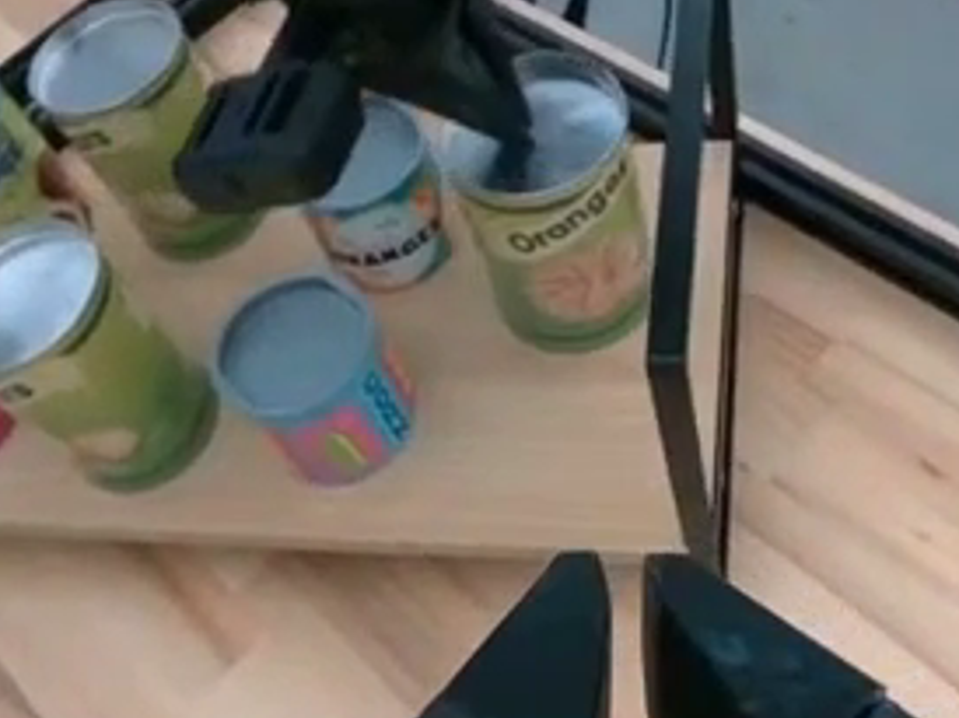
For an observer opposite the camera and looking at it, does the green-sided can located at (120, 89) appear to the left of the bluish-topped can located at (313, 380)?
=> No.
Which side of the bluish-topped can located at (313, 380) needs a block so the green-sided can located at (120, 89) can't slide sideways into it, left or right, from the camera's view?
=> Left.
